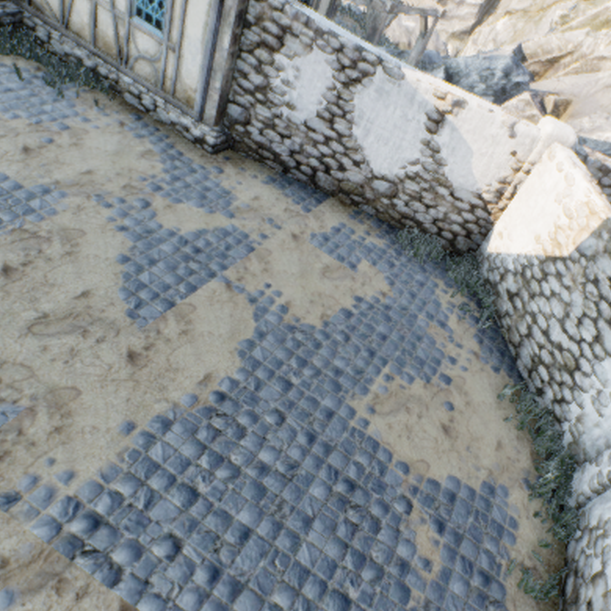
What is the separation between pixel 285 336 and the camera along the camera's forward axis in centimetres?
767

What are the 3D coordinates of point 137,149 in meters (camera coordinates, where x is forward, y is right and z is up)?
(9.89, -3.01, 2.84)

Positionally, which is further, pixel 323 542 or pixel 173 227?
pixel 173 227

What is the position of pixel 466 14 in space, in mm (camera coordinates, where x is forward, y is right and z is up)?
(32801, 10737, 19042)

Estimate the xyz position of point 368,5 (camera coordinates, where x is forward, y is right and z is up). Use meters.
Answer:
(12.27, 1.61, 7.15)

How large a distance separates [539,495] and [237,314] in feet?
17.2

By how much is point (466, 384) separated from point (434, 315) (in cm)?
158

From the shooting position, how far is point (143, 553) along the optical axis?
5044 mm

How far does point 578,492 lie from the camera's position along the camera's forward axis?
668 centimetres

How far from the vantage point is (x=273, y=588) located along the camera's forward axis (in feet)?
16.8

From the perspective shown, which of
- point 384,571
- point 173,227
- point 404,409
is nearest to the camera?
point 384,571

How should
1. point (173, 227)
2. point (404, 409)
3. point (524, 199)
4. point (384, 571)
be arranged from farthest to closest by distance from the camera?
point (524, 199)
point (173, 227)
point (404, 409)
point (384, 571)

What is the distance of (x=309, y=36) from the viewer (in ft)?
30.2

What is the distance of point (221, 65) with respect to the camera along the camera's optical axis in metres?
9.77

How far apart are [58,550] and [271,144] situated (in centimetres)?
817

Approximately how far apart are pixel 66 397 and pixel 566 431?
23.4ft

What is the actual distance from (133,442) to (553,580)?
5388 millimetres

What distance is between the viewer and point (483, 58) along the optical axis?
17318 millimetres

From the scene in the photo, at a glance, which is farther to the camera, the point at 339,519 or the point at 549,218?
the point at 549,218

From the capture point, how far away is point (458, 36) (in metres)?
33.3

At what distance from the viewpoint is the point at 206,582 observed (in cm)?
500

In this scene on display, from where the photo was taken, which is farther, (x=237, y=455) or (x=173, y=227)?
(x=173, y=227)

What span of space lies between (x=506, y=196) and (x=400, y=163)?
2.25 metres
